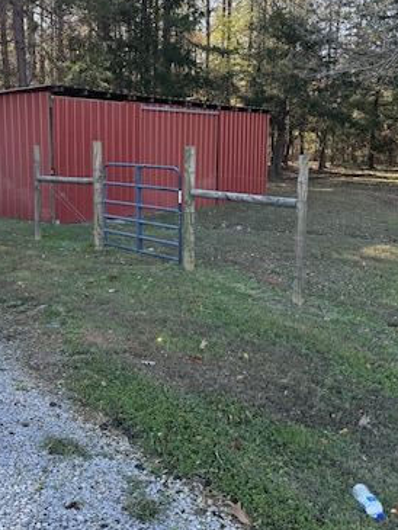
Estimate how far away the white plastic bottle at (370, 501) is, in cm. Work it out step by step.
Edge pixels: (355, 484), (382, 519)
Real size: about 17.1 cm
Apparent size = sqrt((382 - 355)^2 + (519 - 484)^2) = 44 px
Focal length: about 560 px
Distance from the camera = focal length * real size / apparent size = 560 * 17.1 / 44 = 217.6 cm
